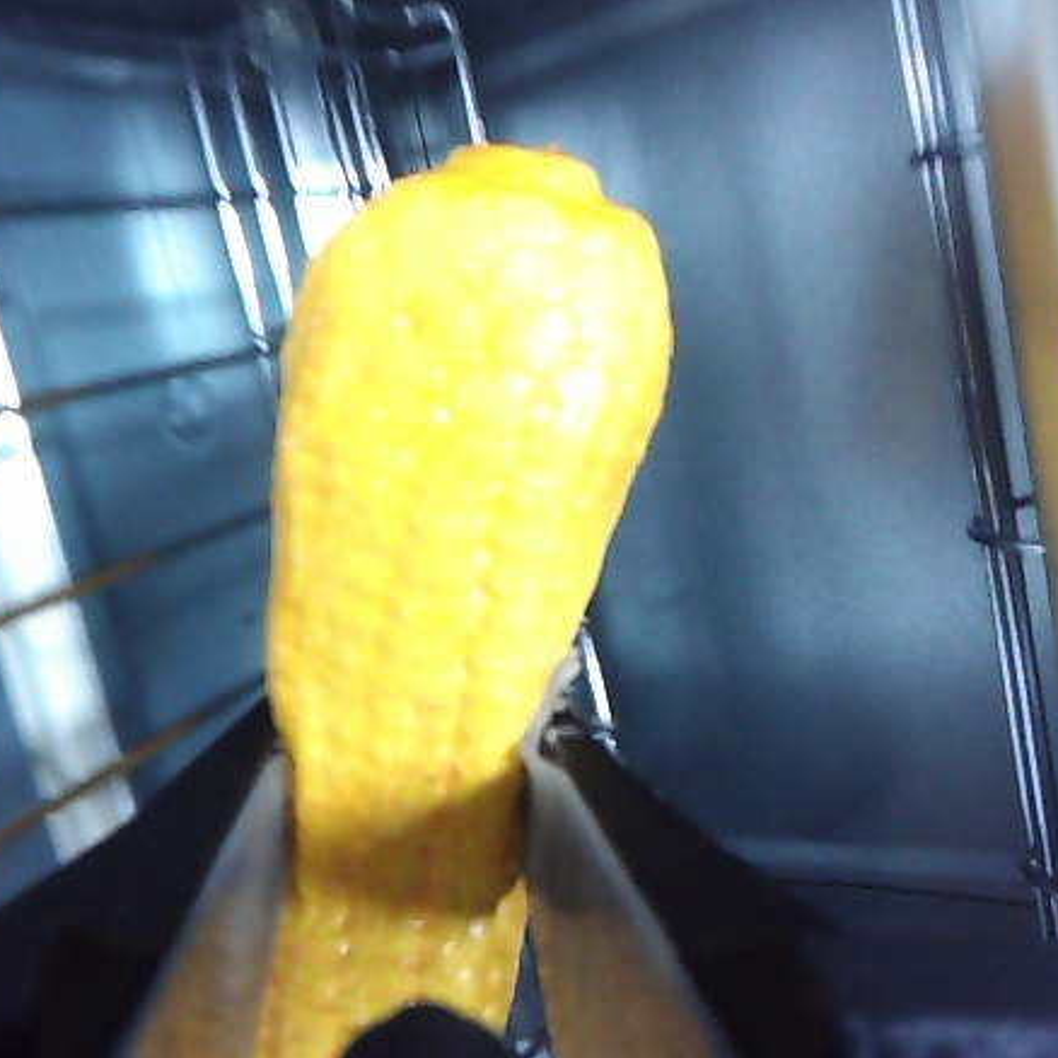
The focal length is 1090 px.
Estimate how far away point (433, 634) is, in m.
0.108
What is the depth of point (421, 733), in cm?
11.1
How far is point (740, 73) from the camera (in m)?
0.264
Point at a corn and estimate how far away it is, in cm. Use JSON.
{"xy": [481, 339], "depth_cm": 9.7}
